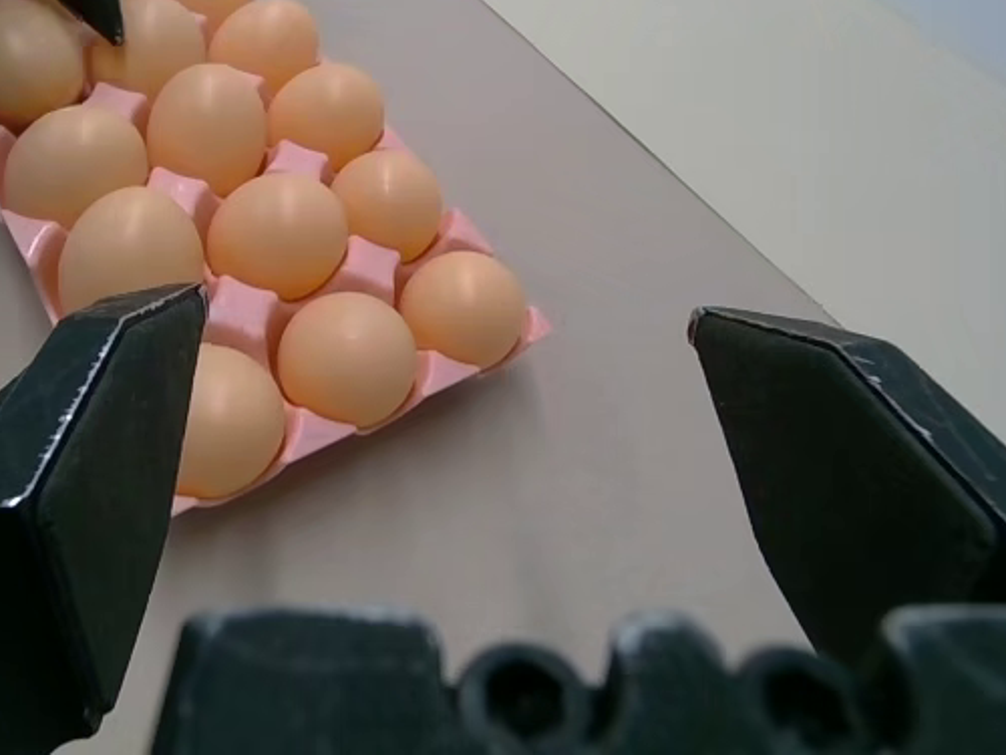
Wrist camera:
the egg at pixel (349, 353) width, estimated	38 millimetres
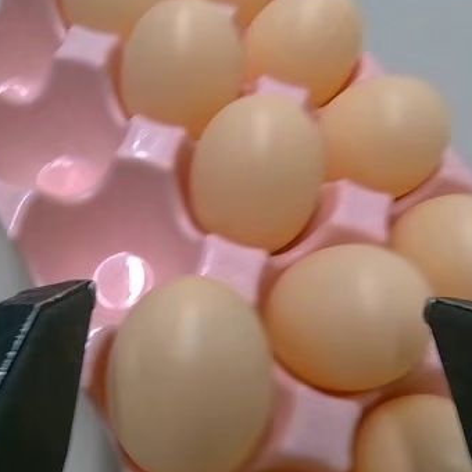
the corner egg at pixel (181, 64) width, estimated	37 millimetres
